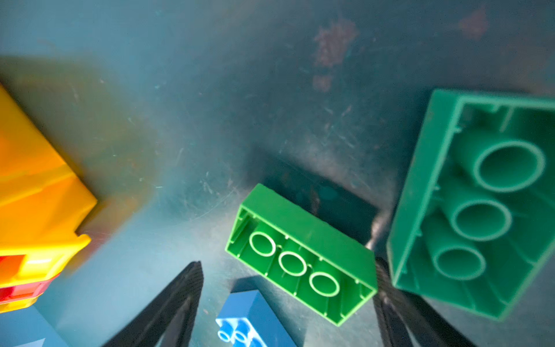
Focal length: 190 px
depth at the spot at pixel (187, 212) = 13.5 cm
depth at the spot at pixel (142, 125) = 11.9 cm
depth at the spot at pixel (390, 104) = 7.1 cm
depth at the bright green plastic brick located at (300, 256) = 8.5 cm
depth at the spot at pixel (359, 210) = 9.0 cm
depth at the spot at pixel (237, 175) = 10.7 cm
the spot at pixel (266, 181) depth from viewpoint = 10.2 cm
camera depth of the spot at pixel (233, 120) = 9.6 cm
